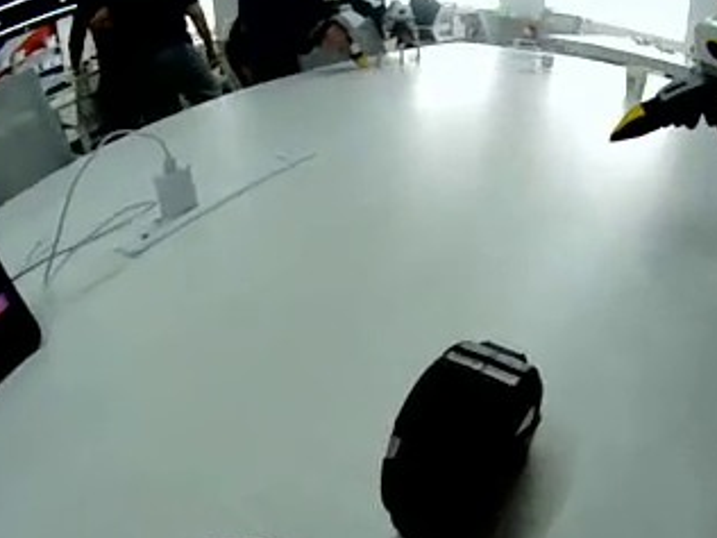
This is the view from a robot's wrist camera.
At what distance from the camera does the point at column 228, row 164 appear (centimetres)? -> 70.5 cm
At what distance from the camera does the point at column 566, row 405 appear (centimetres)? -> 27.0 cm
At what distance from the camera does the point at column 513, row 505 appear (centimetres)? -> 21.7 cm
